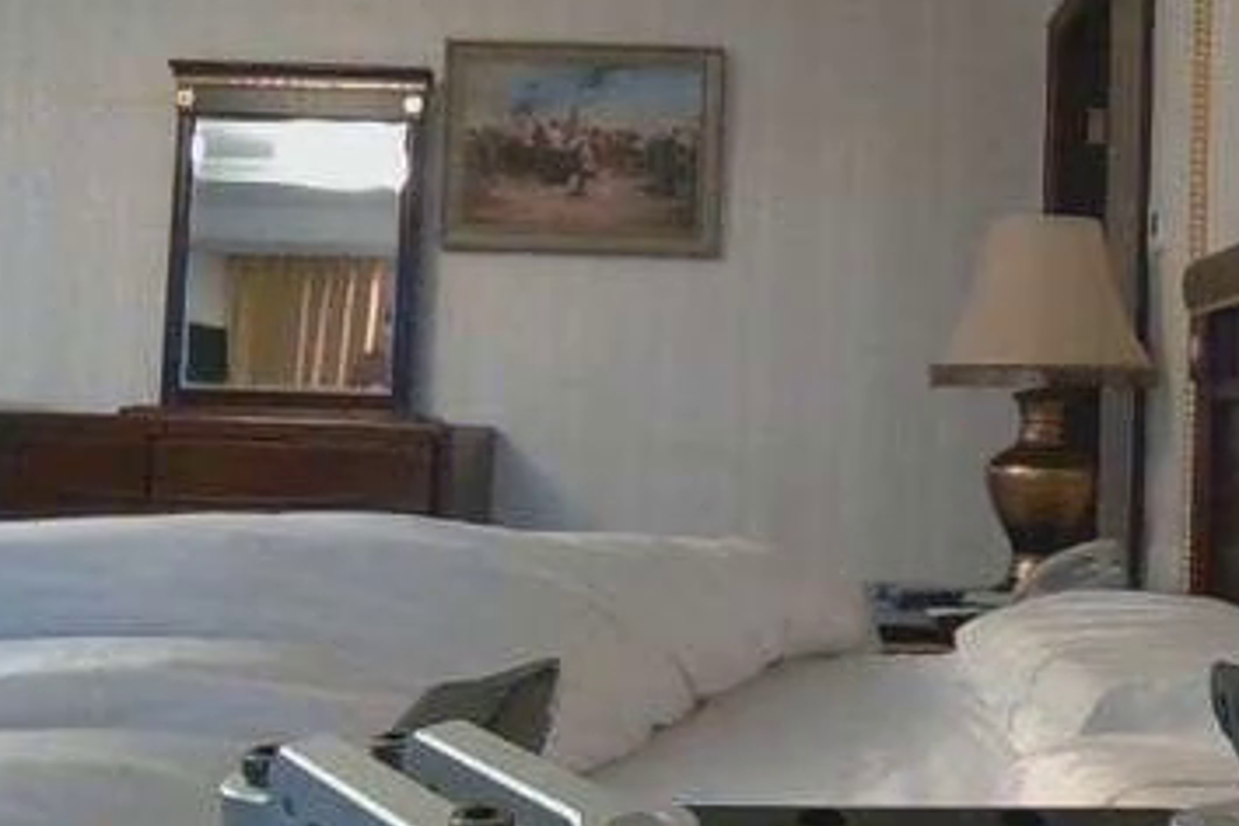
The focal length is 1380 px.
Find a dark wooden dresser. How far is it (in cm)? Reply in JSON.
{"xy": [57, 460], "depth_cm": 332.9}
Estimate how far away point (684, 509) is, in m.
3.825
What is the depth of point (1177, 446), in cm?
241.3
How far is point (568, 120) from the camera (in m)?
3.863
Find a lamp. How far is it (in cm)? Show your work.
Location: (1037, 330)
Edges: (990, 229), (1091, 509)
Size in the image = sqrt((1091 - 990)^2 + (509 - 229)^2) = 298 px
Physical size: about 56.2 cm
Distance = focal length * physical size / size in the image = 1380 * 56.2 / 298 = 260.3 cm
